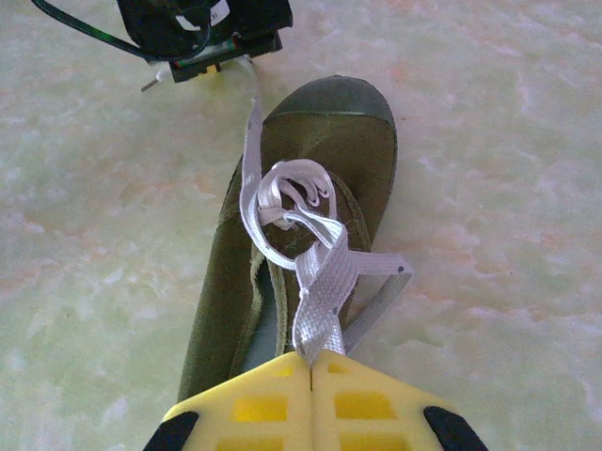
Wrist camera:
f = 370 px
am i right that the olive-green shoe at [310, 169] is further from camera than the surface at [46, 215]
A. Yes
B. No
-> B
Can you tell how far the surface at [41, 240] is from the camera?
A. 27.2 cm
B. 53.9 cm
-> A
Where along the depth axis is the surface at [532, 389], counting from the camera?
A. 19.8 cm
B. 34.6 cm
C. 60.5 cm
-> A
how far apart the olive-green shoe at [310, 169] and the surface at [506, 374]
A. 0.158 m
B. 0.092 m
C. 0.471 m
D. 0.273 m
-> A
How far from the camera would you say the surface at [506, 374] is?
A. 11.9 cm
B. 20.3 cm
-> B
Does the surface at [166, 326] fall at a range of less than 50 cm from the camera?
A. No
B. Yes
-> B
